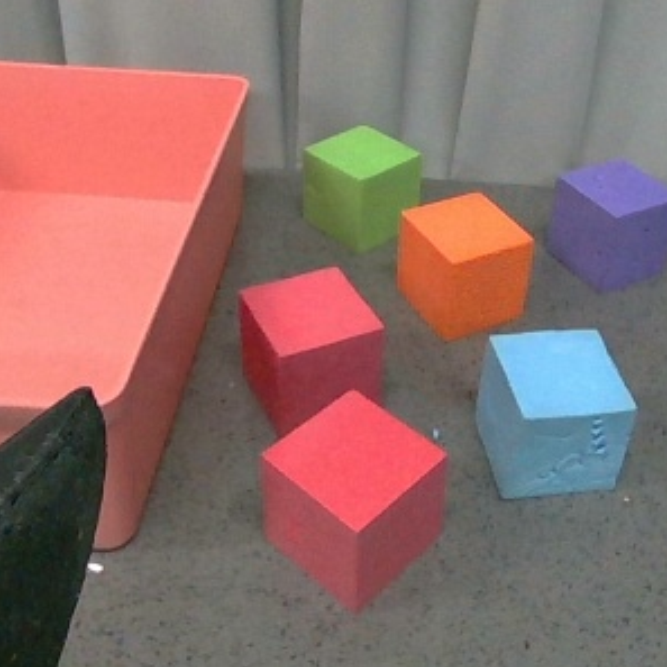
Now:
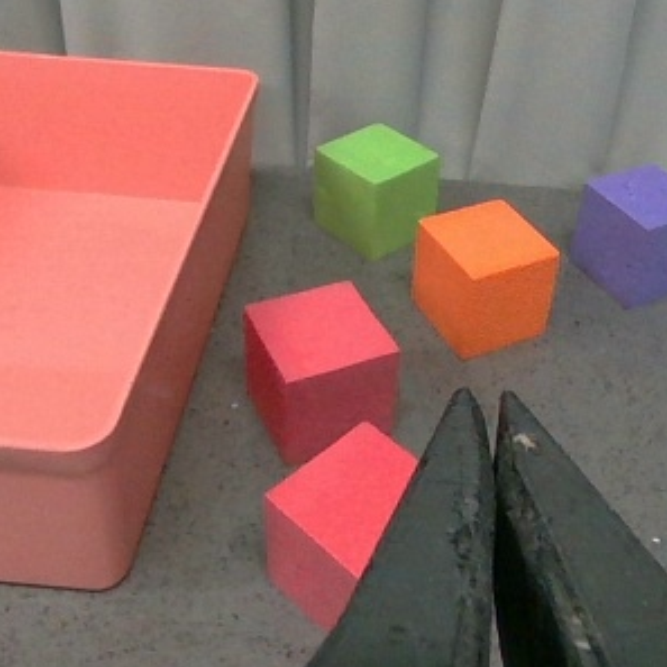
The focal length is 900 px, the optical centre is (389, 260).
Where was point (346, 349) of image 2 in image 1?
[336, 326]
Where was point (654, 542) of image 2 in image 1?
[624, 501]
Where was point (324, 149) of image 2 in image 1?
[312, 149]
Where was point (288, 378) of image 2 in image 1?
[281, 353]
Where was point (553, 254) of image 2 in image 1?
[528, 241]
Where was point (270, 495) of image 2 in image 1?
[267, 454]
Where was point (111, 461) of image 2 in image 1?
[119, 427]
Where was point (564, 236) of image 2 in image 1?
[541, 229]
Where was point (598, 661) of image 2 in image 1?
on the gripper
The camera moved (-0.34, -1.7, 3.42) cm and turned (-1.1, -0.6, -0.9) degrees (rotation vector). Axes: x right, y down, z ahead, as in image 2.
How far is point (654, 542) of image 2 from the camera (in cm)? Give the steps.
Same point in image 1: (624, 501)
Lens distortion: small
Corrected for the turn = (624, 501) rotated by (1.1, 0.6, 0.9) degrees = (629, 487)
Disparity in y = 487 − 542 = -55 px
Pixels from centre = 487 − 260 = 227 px
Depth = (focal length × move down − pixels from centre × move ahead) / disparity = (900 × (-1.7) − 227 × 3.42) / (-55) = (-1530 − 776.34) / (-55) = -2306.34 / (-55) = 41.9 cm
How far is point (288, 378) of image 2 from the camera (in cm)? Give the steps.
Same point in image 1: (281, 353)
Lens distortion: small
Corrected for the turn = (281, 353) rotated by (1.1, 0.6, 0.9) degrees = (289, 334)
Disparity in y = 334 − 378 = -44 px
Pixels from centre = 334 − 260 = 74 px
Depth = (focal length × move down − pixels from centre × move ahead) / disparity = (900 × (-1.7) − 74 × 3.42) / (-44) = (-1530 − 253.08) / (-44) = -1783.08 / (-44) = 40.5 cm
